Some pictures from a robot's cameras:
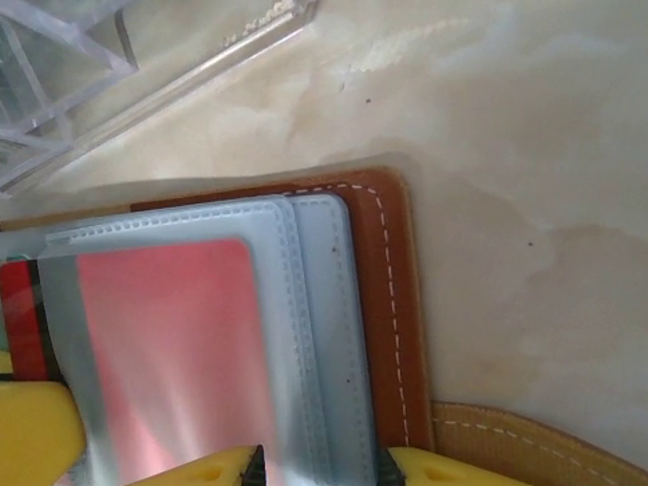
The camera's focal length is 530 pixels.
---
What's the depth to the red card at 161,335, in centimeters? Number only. 9.8
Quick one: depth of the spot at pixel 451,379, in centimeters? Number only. 8.7
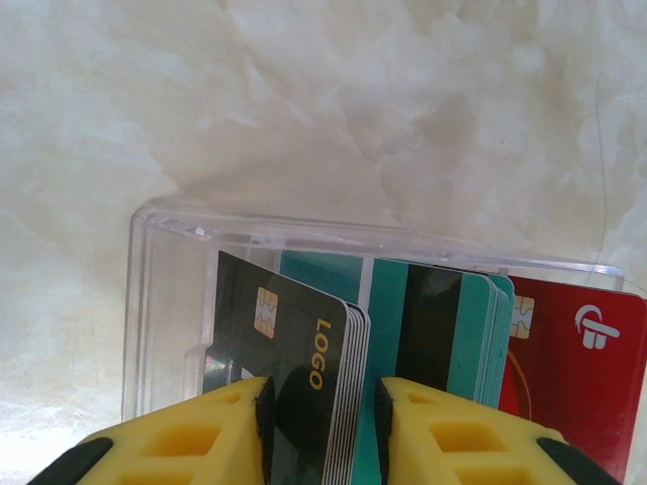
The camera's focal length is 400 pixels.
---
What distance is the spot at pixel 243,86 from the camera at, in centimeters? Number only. 12.1
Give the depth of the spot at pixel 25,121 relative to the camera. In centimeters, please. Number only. 10.3
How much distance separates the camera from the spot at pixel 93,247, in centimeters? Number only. 11.3
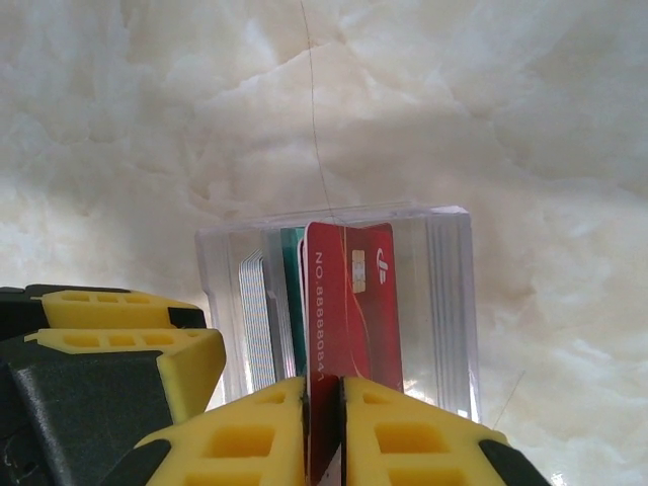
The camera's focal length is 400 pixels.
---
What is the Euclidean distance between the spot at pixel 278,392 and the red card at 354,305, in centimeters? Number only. 3.6
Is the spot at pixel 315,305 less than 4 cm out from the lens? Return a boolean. False
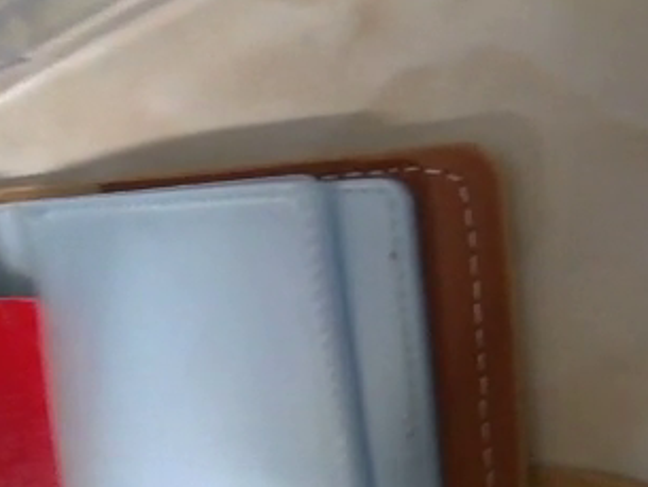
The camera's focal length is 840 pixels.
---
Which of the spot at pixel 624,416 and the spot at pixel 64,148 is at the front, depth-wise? spot at pixel 624,416
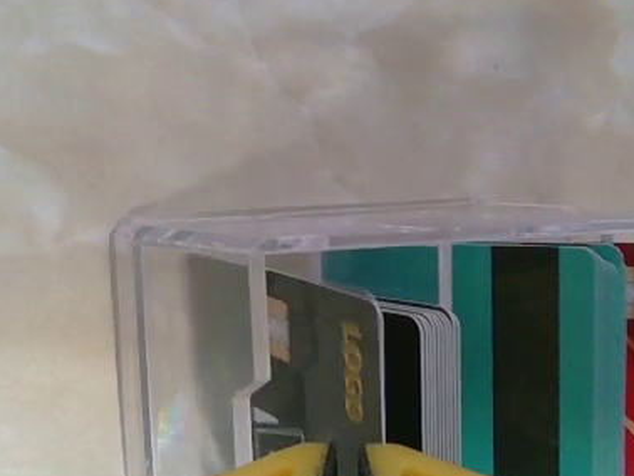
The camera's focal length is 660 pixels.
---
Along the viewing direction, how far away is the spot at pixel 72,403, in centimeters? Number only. 14.3
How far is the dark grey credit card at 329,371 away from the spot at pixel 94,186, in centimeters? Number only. 6.8
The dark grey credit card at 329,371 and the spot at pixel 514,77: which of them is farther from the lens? spot at pixel 514,77
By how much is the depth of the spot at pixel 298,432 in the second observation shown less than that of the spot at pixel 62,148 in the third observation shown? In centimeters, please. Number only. 15.2
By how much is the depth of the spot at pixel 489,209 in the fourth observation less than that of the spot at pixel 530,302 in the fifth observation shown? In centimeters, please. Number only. 2.1
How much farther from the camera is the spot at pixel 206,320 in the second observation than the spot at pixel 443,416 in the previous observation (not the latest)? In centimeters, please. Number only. 2.7
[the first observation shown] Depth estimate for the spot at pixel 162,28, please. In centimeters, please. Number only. 10.0
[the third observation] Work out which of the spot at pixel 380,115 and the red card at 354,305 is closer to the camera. red card at 354,305
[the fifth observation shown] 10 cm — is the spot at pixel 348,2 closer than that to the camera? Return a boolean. False
